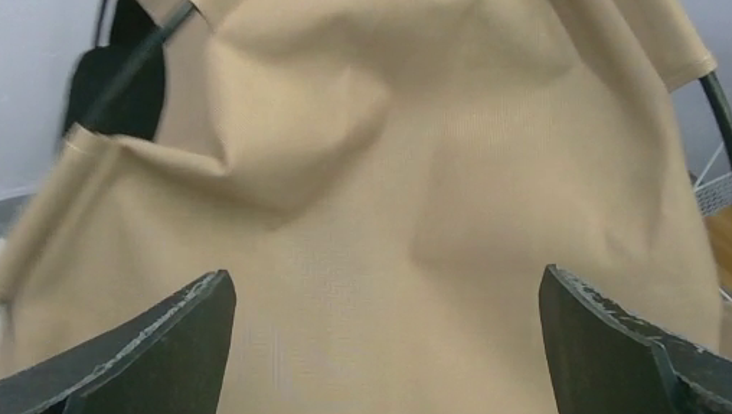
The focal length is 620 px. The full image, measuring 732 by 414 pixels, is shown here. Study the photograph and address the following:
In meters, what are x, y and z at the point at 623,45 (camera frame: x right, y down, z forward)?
(0.104, -0.065, 0.246)

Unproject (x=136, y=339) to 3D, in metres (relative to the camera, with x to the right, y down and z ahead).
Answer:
(-0.037, 0.021, 0.101)

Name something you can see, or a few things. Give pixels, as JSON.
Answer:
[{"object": "tent fabric", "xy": [394, 218]}]

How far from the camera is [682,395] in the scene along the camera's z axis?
0.077 meters

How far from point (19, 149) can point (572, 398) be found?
26.65 inches

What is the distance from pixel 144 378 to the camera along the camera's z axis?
9.6 cm

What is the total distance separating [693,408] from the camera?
7.4 centimetres

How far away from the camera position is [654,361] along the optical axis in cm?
8.8

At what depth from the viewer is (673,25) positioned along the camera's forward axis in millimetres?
234

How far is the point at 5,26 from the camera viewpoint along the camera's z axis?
0.578 metres

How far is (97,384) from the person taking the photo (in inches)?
3.25

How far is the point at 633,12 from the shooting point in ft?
0.796
